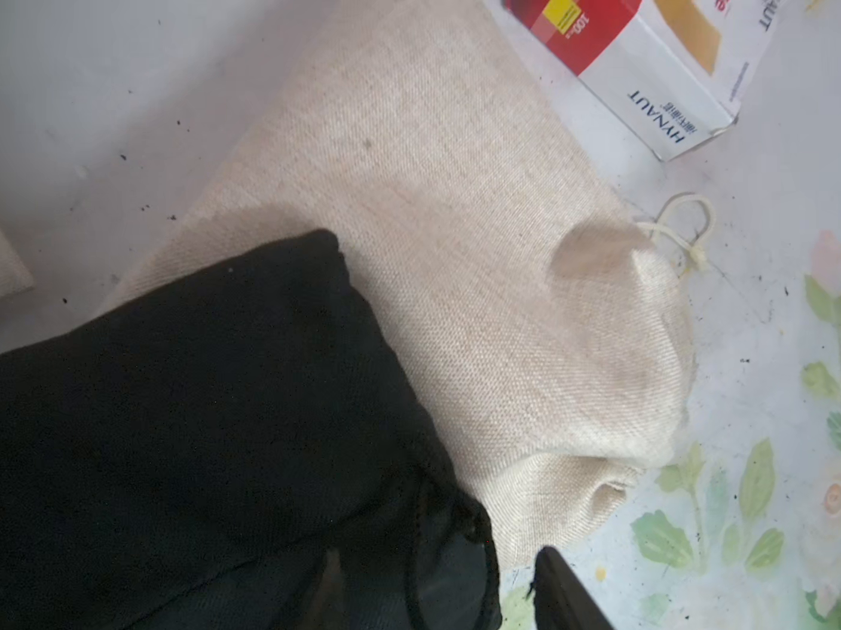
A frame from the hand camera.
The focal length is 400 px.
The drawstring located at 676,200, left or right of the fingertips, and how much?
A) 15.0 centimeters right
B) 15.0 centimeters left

A

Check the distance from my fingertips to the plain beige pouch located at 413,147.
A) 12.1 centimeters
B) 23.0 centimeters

A

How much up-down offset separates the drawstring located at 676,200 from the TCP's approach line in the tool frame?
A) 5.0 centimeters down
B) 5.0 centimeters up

B

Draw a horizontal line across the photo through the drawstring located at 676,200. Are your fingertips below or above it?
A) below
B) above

A

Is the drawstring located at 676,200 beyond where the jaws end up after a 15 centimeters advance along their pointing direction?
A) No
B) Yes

B

